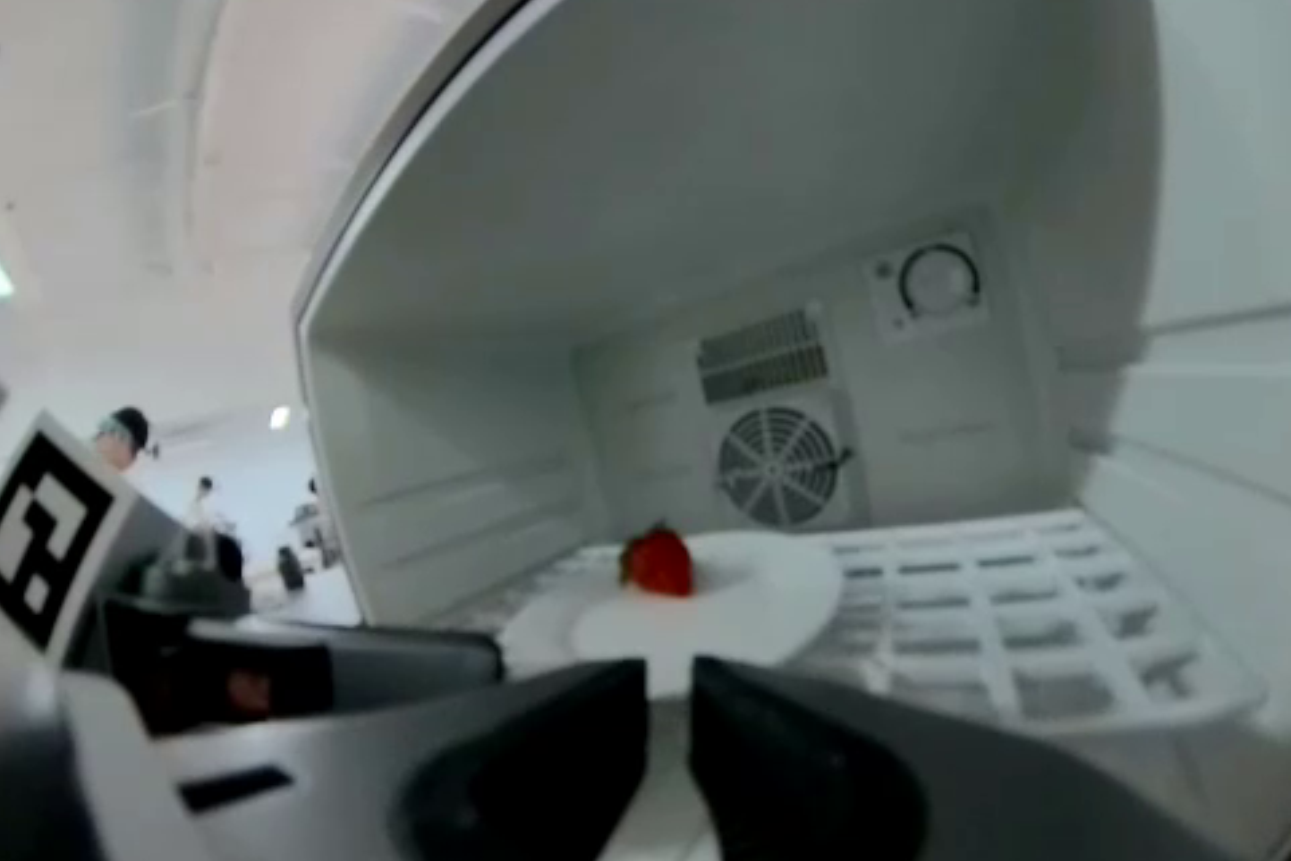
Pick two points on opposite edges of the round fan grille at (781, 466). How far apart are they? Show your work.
Actual size ≈ 7.9 cm
Edges: (721, 450), (835, 481)
Size in the image = √((835 - 721)² + (481 - 450)²) = 118 px
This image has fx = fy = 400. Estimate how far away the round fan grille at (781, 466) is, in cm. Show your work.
Depth = focal length · actual size / size in the image = 400 · 7.9 / 118 = 26.8 cm
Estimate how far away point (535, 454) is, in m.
0.31
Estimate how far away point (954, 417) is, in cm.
20.4
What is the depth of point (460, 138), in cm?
9.5
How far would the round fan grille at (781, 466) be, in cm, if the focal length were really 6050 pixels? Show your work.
Depth = focal length · actual size / size in the image = 6050 · 7.9 / 118 = 405.0 cm
